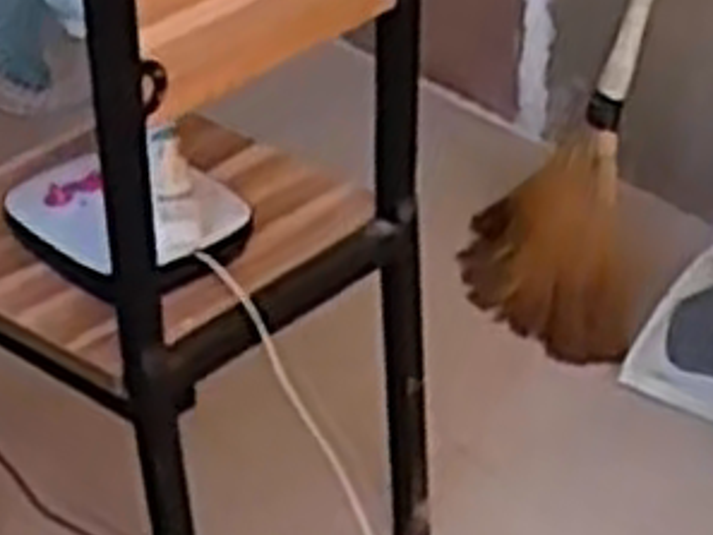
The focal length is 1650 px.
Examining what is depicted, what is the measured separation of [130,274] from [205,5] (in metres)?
0.231

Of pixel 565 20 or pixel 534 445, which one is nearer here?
pixel 534 445

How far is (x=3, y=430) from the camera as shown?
1773 millimetres

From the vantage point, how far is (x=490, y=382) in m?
2.035

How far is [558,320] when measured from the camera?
2.077m

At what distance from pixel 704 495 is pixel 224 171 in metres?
0.646

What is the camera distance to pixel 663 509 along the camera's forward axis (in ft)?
6.000

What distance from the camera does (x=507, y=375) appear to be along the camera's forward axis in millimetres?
2043

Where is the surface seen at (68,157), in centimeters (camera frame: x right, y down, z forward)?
(-27.5, -10.6, 156.5)

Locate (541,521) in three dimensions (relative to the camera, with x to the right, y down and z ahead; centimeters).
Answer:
(20.0, 27.7, 182.4)

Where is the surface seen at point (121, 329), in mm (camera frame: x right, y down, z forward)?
(-197, 52, 1372)

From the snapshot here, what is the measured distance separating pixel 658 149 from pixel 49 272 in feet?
3.388

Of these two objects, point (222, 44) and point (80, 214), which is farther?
point (80, 214)

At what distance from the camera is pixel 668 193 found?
2308 mm

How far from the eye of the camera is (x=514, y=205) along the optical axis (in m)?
2.229

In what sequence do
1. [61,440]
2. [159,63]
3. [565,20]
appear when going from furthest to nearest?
1. [565,20]
2. [61,440]
3. [159,63]

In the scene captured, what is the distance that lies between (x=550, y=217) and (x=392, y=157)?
637 mm

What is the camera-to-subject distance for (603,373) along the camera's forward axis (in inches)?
80.63

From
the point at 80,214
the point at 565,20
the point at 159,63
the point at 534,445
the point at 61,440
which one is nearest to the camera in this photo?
the point at 159,63

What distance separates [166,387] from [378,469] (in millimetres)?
382

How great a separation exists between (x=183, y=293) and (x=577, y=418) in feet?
2.281

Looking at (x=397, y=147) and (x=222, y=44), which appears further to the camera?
(x=397, y=147)

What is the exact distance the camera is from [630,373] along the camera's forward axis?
2030 mm
